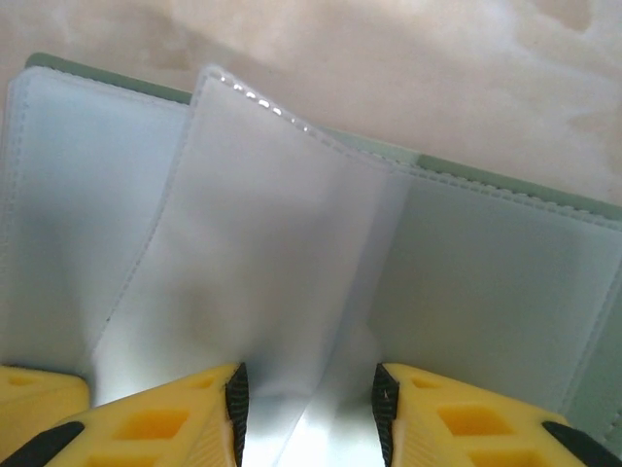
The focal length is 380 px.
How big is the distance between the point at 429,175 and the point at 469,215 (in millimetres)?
13

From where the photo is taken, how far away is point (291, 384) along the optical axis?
9.5 centimetres

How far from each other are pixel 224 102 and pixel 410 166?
0.05 m

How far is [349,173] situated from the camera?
0.282ft

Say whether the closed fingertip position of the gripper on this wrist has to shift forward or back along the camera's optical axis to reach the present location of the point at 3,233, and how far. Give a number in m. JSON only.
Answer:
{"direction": "forward", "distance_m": 0.018}

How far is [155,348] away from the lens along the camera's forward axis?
3.99 inches

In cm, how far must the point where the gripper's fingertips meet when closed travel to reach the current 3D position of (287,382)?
0.7

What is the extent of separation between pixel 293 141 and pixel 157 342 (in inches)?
2.49

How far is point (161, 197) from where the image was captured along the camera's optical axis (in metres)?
0.10

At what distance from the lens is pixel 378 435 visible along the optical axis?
9.4 centimetres

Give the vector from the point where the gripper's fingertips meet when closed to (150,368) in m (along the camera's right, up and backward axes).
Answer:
(-0.044, 0.000, -0.009)

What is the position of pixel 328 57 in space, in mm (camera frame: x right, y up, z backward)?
(4, 40, -86)

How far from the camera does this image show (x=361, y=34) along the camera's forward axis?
83 millimetres

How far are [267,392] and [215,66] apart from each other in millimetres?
82

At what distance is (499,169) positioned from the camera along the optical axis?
0.08 m

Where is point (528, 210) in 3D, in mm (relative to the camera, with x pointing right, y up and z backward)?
(46, 6, -81)

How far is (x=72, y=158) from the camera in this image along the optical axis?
3.98 inches

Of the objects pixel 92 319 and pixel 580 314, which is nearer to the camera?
pixel 580 314

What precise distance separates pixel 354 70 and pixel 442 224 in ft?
0.13

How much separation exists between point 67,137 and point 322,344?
0.09 m

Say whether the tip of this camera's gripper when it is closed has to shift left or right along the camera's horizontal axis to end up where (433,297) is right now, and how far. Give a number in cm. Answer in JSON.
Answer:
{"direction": "right", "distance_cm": 2.8}

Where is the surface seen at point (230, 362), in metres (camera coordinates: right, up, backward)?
(-0.020, -0.032, -0.097)

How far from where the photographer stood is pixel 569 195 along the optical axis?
0.259 feet

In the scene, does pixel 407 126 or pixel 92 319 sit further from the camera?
pixel 92 319

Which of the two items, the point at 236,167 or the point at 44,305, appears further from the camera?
the point at 44,305
